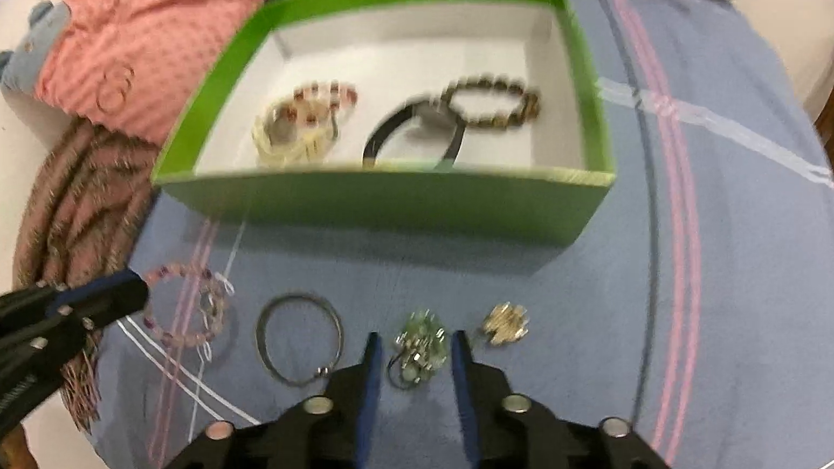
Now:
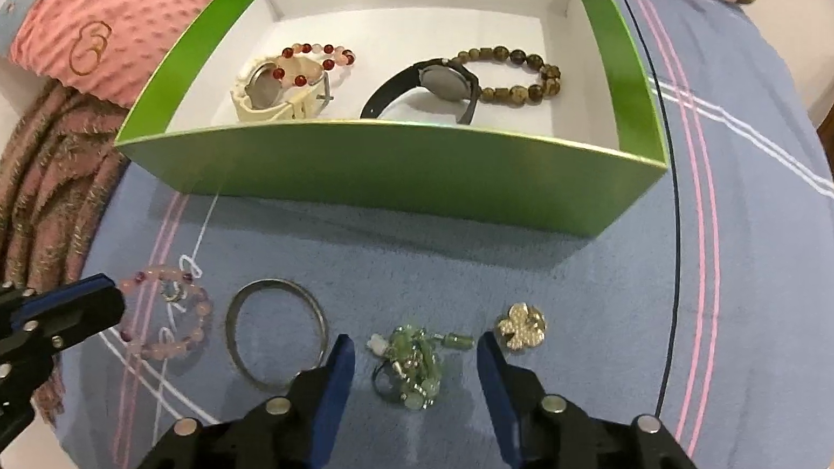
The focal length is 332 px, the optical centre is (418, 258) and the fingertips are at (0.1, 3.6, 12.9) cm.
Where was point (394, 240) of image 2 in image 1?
[396, 256]
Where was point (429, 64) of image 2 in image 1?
[419, 104]
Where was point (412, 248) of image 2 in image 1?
[412, 262]
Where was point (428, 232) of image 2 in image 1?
[425, 248]
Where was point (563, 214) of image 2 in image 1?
[537, 227]
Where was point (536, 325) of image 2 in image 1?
[518, 322]
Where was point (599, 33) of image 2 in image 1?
[571, 56]
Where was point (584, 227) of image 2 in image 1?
[558, 237]
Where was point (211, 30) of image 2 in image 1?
[227, 72]
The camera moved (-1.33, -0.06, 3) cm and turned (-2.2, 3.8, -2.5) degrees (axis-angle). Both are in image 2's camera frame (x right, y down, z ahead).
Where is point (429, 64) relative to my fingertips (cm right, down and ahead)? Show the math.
In image 1: (419, 104)
Lens distortion: noticeable, but triangulation still works here
Without the rotation = (419, 104) rotated by (2.2, -3.8, 2.5) degrees = (404, 88)
Disparity in x = 404 − 429 = -25 px
Pixels from centre = 404 − 418 = -14 px
Depth = (focal length × move right − pixels from centre × move ahead) / disparity = (332 × (-1.33) − (-14) × 3) / (-25) = (-441.56 − (-42)) / (-25) = -399.56 / (-25) = 16.0 cm
Right of the camera ≈ 0.6 cm
Down from the camera ≈ -10.6 cm
From the fingertips = (right, down, depth) − fingertips = (0.6, -10.6, 16.0) − (0.1, 3.6, 12.9) = (0.5, -14.2, 3.1) cm
Between the fingers? no
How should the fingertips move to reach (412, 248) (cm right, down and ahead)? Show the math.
In image 1: (412, 262)
Lens distortion: small
Without the rotation = (412, 262) rotated by (2.2, -3.8, 2.5) degrees = (390, 248)
Disparity in x = 390 − 412 = -22 px
Pixels from centre = 390 − 418 = -28 px
Depth = (focal length × move right − pixels from centre × move ahead) / disparity = (332 × (-1.33) − (-28) × 3) / (-22) = (-441.56 − (-84)) / (-22) = -357.56 / (-22) = 16.3 cm
Right of the camera = (x − centre x) × depth / focal length = (412 − 418) × 16.3 / 332 = -0.3 cm
Down from the camera = (y − centre y) × depth / focal length = (248 − 258) × 16.3 / 332 = -0.5 cm
From the fingertips = (right, down, depth) − fingertips = (-0.3, -0.5, 16.3) − (0.1, 3.6, 12.9) = (-0.4, -4.1, 3.4) cm
Between the fingers? no
